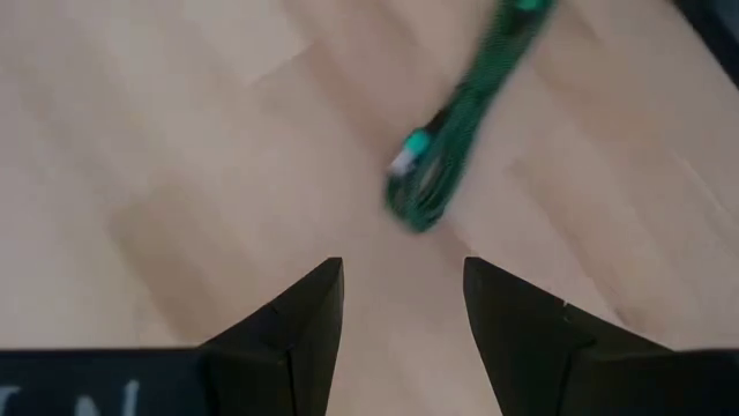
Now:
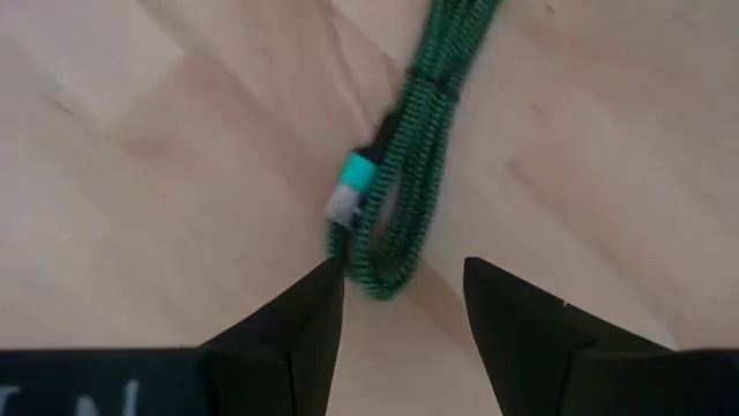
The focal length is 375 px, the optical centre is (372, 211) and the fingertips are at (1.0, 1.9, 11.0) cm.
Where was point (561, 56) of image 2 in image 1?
[563, 96]
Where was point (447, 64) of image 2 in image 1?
[487, 85]
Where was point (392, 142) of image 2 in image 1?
[442, 128]
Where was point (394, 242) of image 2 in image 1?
[427, 198]
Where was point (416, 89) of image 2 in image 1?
[463, 97]
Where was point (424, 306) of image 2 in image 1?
[444, 249]
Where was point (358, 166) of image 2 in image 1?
[417, 137]
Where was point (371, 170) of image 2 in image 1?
[427, 140]
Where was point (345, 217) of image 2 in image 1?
[402, 171]
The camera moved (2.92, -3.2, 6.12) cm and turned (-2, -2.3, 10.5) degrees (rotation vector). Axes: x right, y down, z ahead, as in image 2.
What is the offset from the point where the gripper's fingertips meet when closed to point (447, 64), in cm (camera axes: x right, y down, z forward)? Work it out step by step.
In image 1: (487, 85)
Lens distortion: small
Without the rotation = (487, 85) rotated by (2, 2.3, -10.5) degrees = (478, 48)
Parallax in x = 478 - 447 = 31 px
Pixels from centre = 478 - 372 = 106 px
Depth = (focal length * move right - pixels from centre * move ahead) / parallax = (375 * 2.92 - 106 * 6.12) / 31 = (1095 - 648.72) / 31 = 446.28 / 31 = 14.4 cm
Right of the camera = (x - centre x) * depth / focal length = (447 - 372) * 14.4 / 375 = 2.9 cm
Down from the camera = (y - centre y) * depth / focal length = (64 - 211) * 14.4 / 375 = -5.6 cm
From the fingertips = (right, down, depth) - fingertips = (2.9, -5.6, 14.4) - (1.0, 1.9, 11.0) = (1.9, -7.5, 3.4) cm
Would the fingertips close on that exact spot? no
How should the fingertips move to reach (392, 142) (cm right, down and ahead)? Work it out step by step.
In image 1: (442, 128)
Lens distortion: small
Without the rotation = (442, 128) rotated by (2, 2.3, -10.5) degrees = (440, 101)
Parallax in x = 440 - 392 = 48 px
Pixels from centre = 440 - 372 = 68 px
Depth = (focal length * move right - pixels from centre * move ahead) / parallax = (375 * 2.92 - 68 * 6.12) / 48 = (1095 - 416.16) / 48 = 678.84 / 48 = 14.1 cm
Right of the camera = (x - centre x) * depth / focal length = (392 - 372) * 14.1 / 375 = 0.8 cm
Down from the camera = (y - centre y) * depth / focal length = (142 - 211) * 14.1 / 375 = -2.6 cm
From the fingertips = (right, down, depth) - fingertips = (0.8, -2.6, 14.1) - (1.0, 1.9, 11.0) = (-0.2, -4.5, 3.1) cm
Would the fingertips close on that exact spot? no
